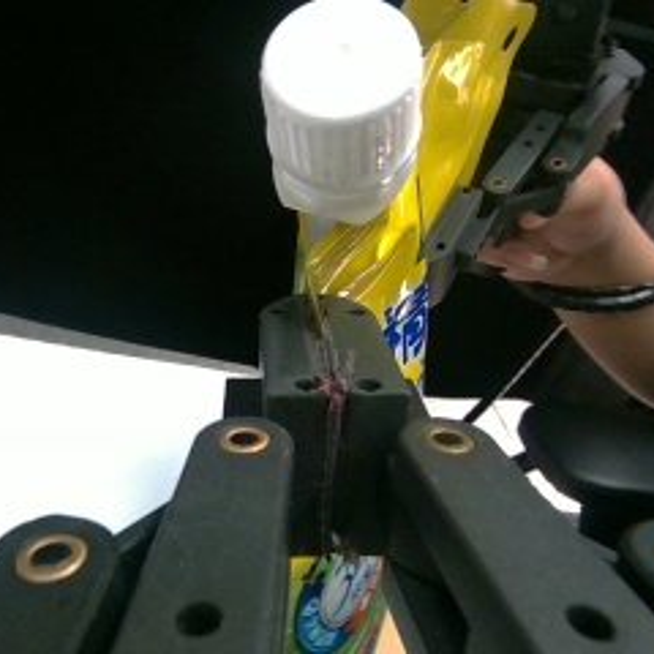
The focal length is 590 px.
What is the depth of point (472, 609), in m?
0.057
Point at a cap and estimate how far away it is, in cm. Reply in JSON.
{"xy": [339, 102], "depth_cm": 8.8}
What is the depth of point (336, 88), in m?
0.089
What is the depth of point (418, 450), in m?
0.073
